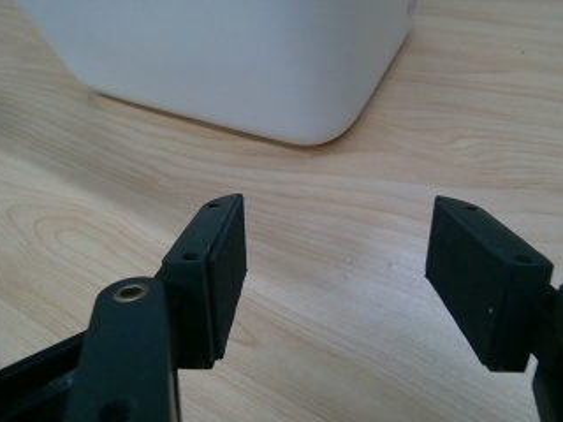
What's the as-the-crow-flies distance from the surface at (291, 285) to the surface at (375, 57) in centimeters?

14.2 cm

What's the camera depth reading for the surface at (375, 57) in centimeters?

22.3 cm

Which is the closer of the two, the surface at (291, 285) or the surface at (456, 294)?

the surface at (456, 294)

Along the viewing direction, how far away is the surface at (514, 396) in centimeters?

14.5 cm

